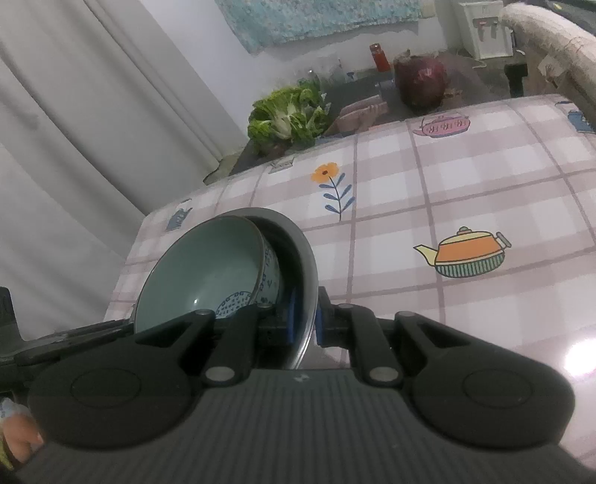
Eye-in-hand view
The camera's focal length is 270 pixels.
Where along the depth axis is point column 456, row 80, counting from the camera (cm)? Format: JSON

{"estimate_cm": 40.7}

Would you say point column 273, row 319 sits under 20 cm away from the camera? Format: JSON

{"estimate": true}

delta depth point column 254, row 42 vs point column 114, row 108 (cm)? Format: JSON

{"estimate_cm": 50.4}

